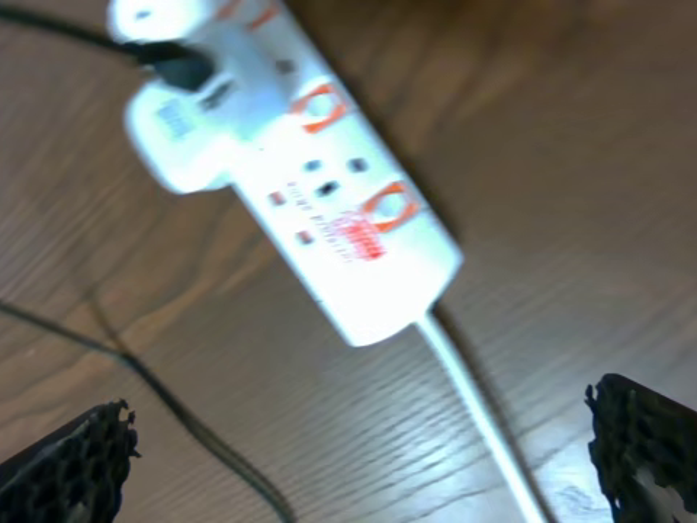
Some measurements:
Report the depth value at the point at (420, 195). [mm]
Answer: 227 mm
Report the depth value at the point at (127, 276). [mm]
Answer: 276 mm
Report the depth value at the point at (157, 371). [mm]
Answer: 283 mm
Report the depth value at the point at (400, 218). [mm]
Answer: 209 mm
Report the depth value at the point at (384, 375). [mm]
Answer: 248 mm
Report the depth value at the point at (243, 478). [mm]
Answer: 282 mm
